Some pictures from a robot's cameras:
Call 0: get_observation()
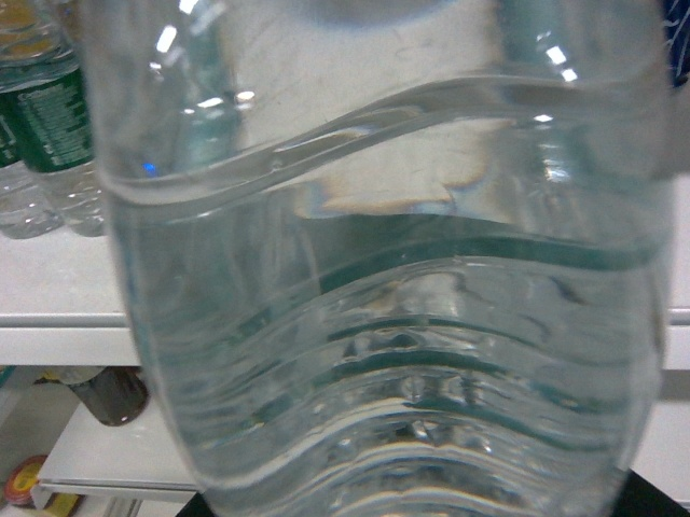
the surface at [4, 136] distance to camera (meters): 0.30
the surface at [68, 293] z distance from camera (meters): 0.30
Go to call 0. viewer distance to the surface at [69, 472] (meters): 0.52
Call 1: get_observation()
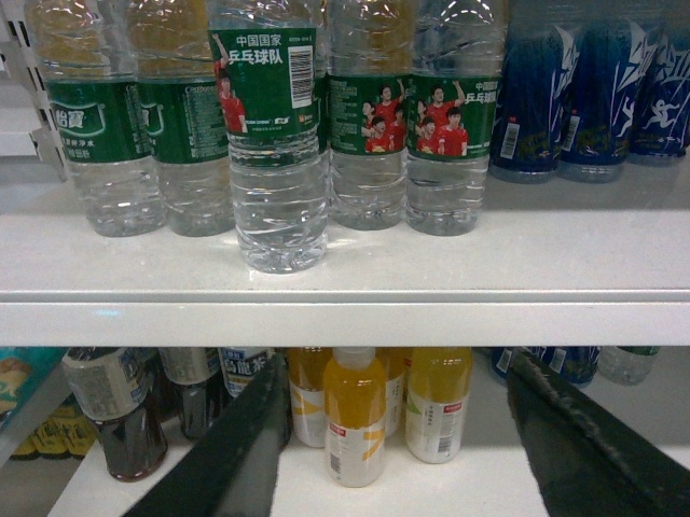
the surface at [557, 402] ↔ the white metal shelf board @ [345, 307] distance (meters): 0.20
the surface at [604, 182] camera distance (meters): 0.46
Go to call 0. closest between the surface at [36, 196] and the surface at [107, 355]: surface at [107, 355]
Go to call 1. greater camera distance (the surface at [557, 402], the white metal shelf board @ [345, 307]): white metal shelf board @ [345, 307]
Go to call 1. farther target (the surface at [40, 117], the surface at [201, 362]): surface at [40, 117]
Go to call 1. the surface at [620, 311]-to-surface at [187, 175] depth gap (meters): 0.04
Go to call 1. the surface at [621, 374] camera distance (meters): 0.60
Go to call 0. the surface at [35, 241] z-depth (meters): 0.35
